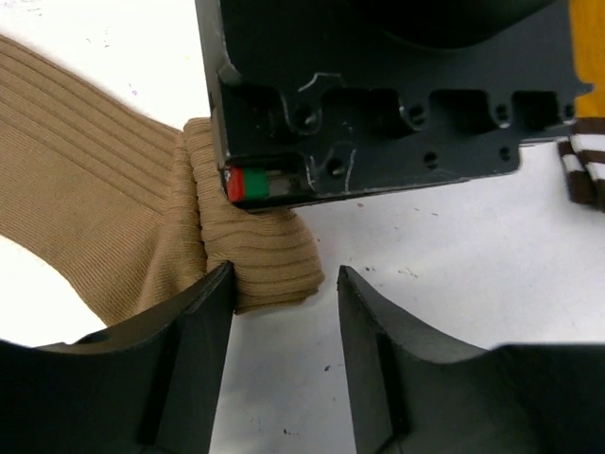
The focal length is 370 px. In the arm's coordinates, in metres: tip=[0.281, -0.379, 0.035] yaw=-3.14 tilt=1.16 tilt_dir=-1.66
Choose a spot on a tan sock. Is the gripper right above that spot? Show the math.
Tan sock: pixel (112, 196)
Spot straight below the gripper: (286, 273)
Offset right in the image ≈ -0.076 m
Offset up in the image ≈ 0.034 m
Image right, in the arm's axes = (cos(yaw), sin(yaw)) = (cos(-3.14), sin(-3.14)) = (-1.000, -0.002)
Image up, in the arm's axes = (-sin(yaw), cos(yaw)) = (0.002, -1.000)
Move = offset right × image right + offset up × image up = -0.076 × (-1.000, -0.002) + 0.034 × (0.002, -1.000) = (0.076, -0.034) m
Goal = tip + move = (0.281, -0.379) + (0.076, -0.034) = (0.357, -0.413) m
Distance to move = √(0.076² + (-0.034)²) = 0.083 m
Lined up (within 0.02 m)? 0.083 ≥ 0.02, so no
